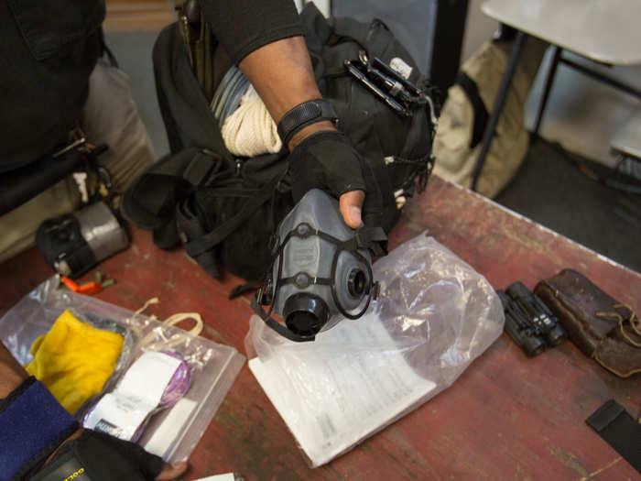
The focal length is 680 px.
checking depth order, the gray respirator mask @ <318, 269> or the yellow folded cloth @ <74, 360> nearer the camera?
gray respirator mask
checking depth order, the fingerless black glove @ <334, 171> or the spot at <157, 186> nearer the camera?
fingerless black glove @ <334, 171>
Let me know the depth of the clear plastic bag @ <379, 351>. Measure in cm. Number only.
88.6
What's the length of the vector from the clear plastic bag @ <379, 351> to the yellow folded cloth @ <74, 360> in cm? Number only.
40.4
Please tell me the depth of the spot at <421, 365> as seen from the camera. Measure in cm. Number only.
87.4
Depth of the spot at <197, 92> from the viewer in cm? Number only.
92.1
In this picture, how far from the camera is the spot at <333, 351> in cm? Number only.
87.9
